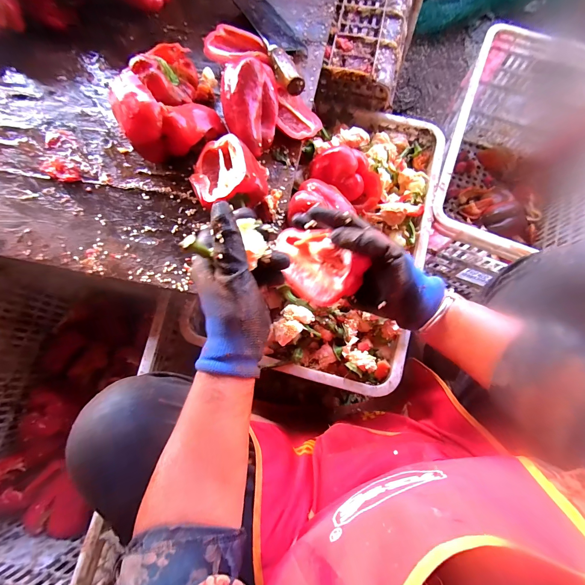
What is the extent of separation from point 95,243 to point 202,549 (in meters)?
0.409

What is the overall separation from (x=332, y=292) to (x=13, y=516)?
780 millimetres

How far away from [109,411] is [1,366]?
498mm

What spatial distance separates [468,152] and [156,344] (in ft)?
3.130

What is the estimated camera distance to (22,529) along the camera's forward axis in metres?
0.568

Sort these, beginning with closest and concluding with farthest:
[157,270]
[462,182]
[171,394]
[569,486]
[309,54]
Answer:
[569,486], [171,394], [157,270], [309,54], [462,182]

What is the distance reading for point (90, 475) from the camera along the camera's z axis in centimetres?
27.4

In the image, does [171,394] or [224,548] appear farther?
[171,394]

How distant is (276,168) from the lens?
481 millimetres

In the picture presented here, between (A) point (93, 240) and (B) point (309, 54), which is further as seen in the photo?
(B) point (309, 54)

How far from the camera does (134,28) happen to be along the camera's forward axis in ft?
1.831

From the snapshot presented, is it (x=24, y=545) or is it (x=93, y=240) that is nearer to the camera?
(x=93, y=240)

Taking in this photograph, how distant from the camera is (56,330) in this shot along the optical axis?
2.214 feet

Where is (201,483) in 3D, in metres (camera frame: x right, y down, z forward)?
(-0.076, 0.159, 0.255)

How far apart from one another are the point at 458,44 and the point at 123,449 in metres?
1.423

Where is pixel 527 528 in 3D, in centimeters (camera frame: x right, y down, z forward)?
(14.3, 14.4, 18.7)

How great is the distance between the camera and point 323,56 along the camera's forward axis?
0.544 m

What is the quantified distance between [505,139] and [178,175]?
0.902 meters

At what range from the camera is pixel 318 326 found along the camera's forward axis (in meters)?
0.468

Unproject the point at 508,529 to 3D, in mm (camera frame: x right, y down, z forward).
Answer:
(129, 141, 183)

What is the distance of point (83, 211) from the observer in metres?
0.465

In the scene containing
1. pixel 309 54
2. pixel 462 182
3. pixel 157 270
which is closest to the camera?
pixel 157 270

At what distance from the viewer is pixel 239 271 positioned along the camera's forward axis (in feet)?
0.901
